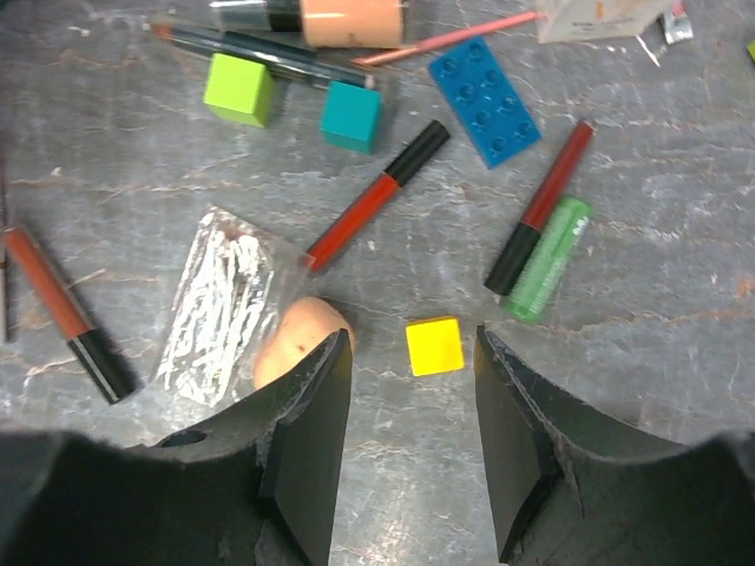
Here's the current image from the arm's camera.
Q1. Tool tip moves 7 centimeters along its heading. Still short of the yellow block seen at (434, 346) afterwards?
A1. No.

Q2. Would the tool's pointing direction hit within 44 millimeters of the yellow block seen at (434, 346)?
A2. No.

